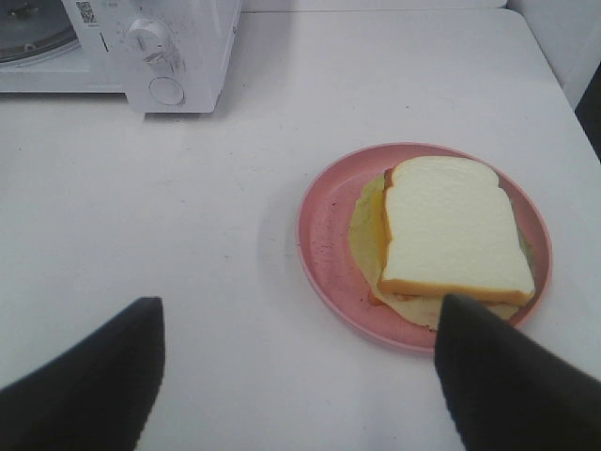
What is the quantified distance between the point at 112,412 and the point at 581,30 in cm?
61.1

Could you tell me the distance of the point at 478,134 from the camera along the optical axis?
0.515 meters

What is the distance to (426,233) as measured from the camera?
14.45 inches

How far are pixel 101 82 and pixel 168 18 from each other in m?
0.117

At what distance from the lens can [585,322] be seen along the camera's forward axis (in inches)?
14.80

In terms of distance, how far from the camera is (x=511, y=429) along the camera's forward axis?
8.5 centimetres

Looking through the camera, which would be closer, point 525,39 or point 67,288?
point 67,288

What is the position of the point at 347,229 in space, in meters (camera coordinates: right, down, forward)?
(0.044, 0.020, 0.429)

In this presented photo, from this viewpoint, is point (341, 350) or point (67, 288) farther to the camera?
point (67, 288)

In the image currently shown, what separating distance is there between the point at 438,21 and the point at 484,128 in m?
0.225

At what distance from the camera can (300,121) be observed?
537 mm

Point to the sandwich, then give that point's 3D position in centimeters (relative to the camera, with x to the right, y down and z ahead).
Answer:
[454,235], at (12.0, 2.1, 36.6)

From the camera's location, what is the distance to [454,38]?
2.085 feet

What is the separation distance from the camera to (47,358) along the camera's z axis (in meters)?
0.369

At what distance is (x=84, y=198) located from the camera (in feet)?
1.550

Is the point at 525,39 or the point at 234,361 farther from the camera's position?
the point at 525,39

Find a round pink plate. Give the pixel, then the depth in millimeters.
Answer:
[329, 248], 418 millimeters

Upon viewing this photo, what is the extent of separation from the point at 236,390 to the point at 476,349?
0.928 ft

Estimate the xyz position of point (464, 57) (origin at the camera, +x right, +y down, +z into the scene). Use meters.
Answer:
(0.211, -0.193, 0.607)
